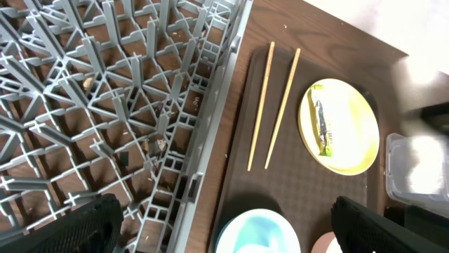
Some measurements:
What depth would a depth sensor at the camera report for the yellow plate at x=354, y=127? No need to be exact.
0.45 m
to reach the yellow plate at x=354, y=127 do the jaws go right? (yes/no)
yes
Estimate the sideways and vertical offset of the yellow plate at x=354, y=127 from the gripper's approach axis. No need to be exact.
0.26 m to the right and 0.13 m down
